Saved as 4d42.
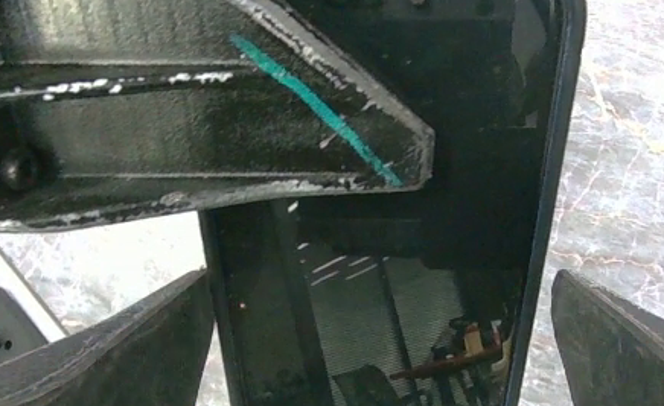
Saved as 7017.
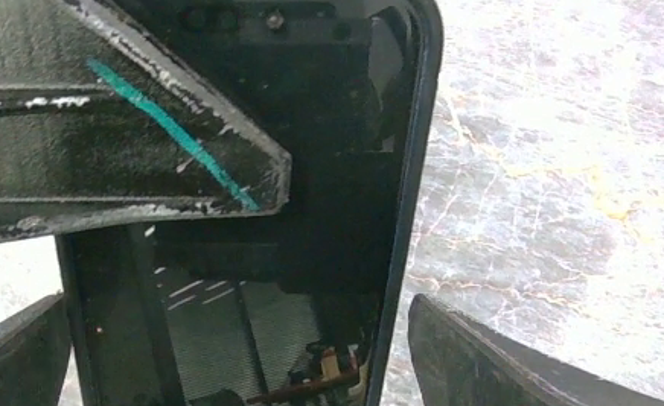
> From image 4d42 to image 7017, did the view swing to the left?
No
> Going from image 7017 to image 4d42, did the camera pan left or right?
Left
